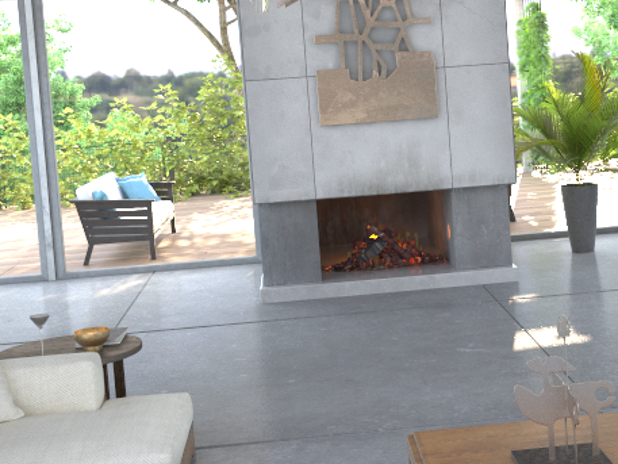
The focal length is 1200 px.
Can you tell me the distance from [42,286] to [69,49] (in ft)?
7.14

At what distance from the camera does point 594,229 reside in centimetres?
1042

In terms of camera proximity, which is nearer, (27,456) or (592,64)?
(27,456)

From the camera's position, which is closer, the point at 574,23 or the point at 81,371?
the point at 81,371

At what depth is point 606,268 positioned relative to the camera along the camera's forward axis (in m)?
9.58

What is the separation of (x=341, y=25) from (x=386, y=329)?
2458 mm

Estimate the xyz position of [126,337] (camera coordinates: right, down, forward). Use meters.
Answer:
(-0.93, 0.54, 6.32)

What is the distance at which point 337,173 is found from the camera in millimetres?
9229

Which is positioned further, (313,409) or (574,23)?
(574,23)

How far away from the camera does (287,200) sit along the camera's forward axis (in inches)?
364

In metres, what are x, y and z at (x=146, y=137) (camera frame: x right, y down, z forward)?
(-1.50, -0.89, 11.31)

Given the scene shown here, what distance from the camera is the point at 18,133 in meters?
11.3

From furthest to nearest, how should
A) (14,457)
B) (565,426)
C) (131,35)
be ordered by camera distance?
(131,35), (14,457), (565,426)

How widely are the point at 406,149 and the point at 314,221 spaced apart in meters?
0.91

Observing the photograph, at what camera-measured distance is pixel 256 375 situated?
711 cm

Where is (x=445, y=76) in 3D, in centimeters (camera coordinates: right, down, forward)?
(105, -120, 915)

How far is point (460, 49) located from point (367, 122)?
0.92 metres

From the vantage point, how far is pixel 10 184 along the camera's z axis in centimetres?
1134

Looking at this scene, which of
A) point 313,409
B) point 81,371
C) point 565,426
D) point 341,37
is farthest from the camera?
point 341,37

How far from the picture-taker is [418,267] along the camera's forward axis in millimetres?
9744

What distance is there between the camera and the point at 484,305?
28.0 feet

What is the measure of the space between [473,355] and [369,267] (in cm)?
272

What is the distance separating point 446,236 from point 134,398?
4.75 m
